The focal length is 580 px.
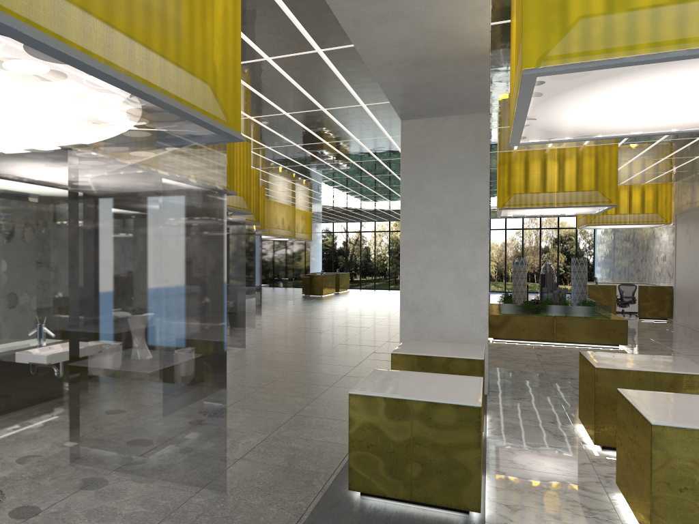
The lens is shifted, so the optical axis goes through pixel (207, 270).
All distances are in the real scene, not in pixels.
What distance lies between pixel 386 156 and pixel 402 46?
11621mm

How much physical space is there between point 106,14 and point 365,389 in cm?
452

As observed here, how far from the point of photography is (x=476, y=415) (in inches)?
223

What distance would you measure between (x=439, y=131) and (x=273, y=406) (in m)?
6.26

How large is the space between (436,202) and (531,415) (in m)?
4.23

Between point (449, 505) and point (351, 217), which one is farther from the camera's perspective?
point (351, 217)

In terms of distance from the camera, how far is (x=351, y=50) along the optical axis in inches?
364

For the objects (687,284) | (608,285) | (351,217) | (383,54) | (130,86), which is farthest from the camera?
(351,217)

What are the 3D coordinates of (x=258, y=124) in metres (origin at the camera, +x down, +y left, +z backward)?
(-3.61, -1.26, -14.37)

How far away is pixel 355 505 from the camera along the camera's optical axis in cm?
607

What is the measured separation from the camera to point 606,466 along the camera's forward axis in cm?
725

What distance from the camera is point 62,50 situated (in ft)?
12.0

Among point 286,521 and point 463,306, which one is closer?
point 286,521

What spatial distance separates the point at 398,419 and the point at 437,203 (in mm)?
6654

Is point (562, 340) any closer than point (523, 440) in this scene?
No

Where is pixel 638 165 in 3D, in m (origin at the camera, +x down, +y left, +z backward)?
(-3.69, -15.06, -20.36)

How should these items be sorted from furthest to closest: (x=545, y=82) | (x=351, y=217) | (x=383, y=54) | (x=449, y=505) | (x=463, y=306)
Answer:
1. (x=351, y=217)
2. (x=463, y=306)
3. (x=383, y=54)
4. (x=449, y=505)
5. (x=545, y=82)

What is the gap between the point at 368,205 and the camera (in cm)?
3573

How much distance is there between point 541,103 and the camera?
5884mm

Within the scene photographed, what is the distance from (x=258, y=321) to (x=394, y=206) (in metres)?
16.3

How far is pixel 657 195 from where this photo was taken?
987 inches

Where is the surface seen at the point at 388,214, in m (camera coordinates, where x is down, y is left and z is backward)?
(-4.12, -13.19, -42.63)

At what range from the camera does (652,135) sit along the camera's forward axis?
7266mm
